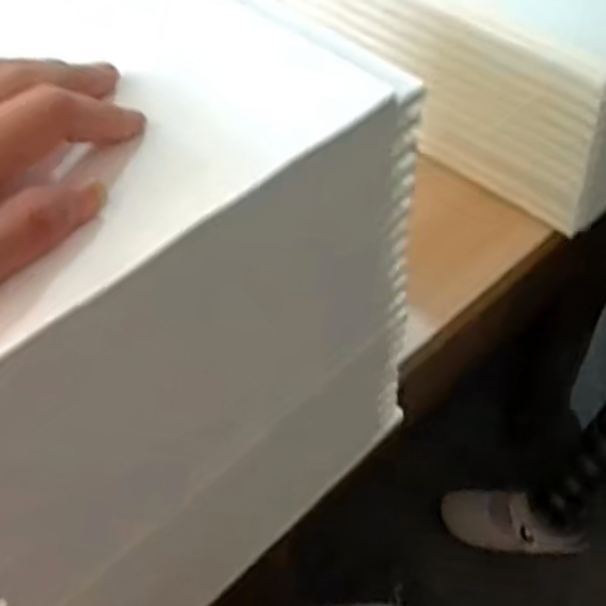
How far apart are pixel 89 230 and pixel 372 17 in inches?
20.54

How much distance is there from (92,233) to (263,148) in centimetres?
7.9

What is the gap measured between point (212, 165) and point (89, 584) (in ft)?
0.667

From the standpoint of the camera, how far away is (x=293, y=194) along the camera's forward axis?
1.172 feet

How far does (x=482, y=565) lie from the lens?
1.315m

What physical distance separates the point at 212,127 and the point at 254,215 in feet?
0.145

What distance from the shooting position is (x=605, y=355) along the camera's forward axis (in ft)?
5.465

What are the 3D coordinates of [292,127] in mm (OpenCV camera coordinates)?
(-5, -74, 352)

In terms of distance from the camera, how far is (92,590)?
1.317ft

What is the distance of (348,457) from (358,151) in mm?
243

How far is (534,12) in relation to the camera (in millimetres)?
856

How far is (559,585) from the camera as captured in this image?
51.44 inches

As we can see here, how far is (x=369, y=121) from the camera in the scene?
1.217ft

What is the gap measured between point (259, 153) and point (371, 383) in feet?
0.737

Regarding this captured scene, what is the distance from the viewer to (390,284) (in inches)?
18.57

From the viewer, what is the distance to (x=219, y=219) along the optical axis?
32.2 cm

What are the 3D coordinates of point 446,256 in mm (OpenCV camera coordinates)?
(125, -41, 737)

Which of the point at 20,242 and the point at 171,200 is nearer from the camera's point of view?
the point at 20,242

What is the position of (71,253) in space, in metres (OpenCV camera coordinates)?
(-0.082, -0.018, 0.301)
